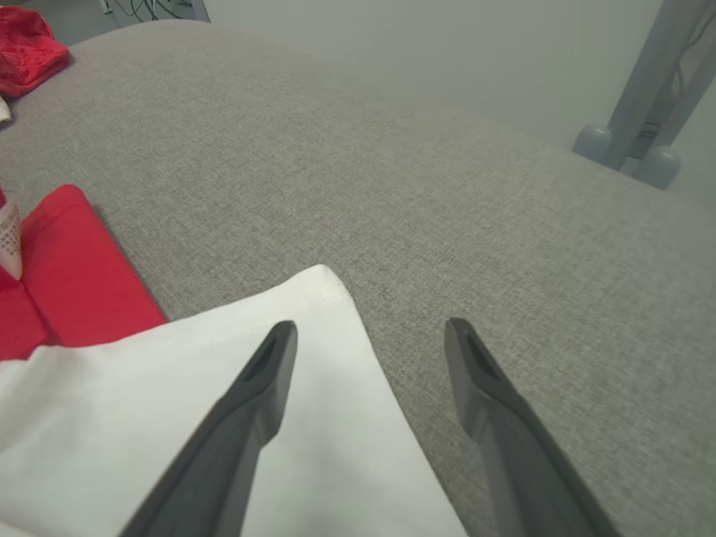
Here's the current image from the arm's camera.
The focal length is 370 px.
### Where in the image do you see a white panel, and how far from the camera (in mm)?
(152,418), 115 millimeters

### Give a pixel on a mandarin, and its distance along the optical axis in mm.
Not found.

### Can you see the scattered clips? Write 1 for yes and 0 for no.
0

